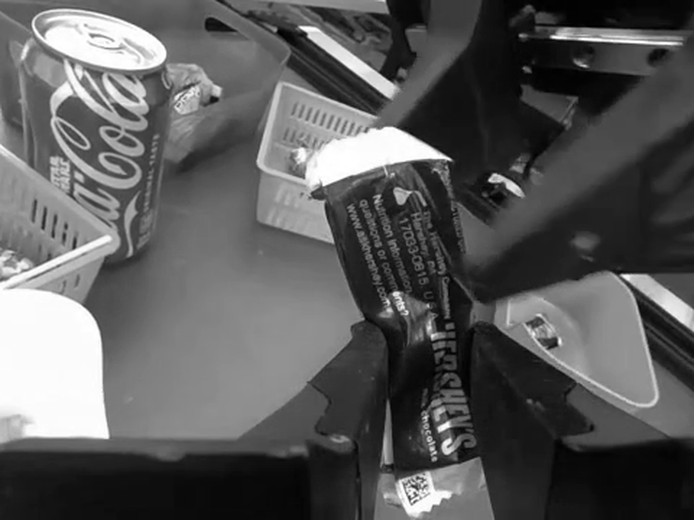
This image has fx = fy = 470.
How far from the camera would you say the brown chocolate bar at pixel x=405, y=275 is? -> About 3.8 in
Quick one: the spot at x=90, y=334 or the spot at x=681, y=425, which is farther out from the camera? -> The spot at x=681, y=425
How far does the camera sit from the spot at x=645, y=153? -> About 3.0 in
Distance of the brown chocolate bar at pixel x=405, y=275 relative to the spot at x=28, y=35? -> About 11.9 in
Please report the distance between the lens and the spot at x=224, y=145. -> About 15.9 in
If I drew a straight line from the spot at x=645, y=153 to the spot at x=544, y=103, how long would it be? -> About 15.4 in
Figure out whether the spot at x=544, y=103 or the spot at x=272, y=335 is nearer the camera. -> The spot at x=272, y=335
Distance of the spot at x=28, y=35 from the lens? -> About 11.0 in
